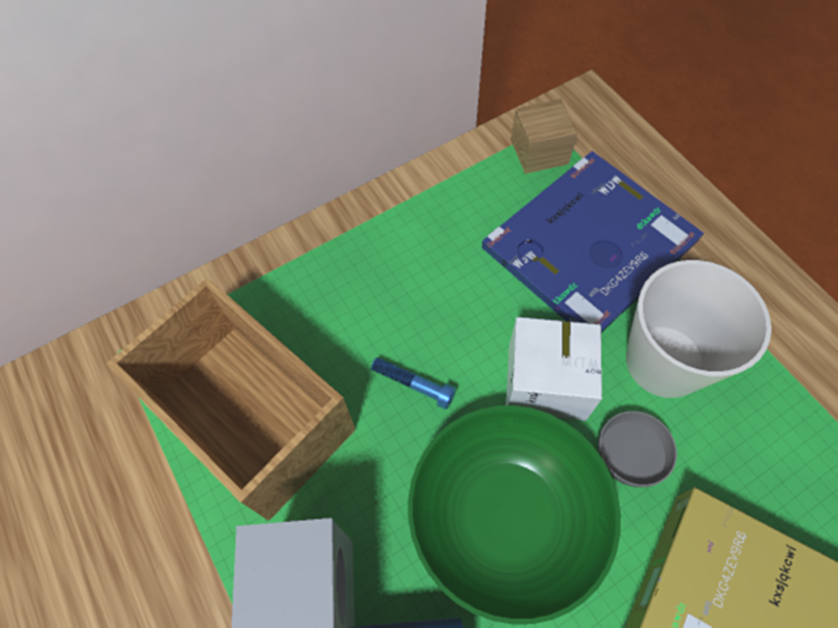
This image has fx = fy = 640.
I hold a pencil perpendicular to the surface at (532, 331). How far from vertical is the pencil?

0 degrees

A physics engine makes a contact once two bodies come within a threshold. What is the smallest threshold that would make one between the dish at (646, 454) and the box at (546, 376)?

0.5 inches

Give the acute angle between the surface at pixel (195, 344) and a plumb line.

0 degrees

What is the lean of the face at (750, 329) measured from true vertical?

9 degrees

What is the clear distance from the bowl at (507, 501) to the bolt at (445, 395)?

1.1 inches

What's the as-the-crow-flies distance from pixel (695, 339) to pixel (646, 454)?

4.1 inches

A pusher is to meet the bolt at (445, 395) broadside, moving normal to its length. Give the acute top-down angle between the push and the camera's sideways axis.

61 degrees

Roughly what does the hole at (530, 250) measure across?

0.9 inches

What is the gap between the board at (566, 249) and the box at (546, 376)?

0.4 inches

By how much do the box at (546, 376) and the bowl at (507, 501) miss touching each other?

0.3 inches

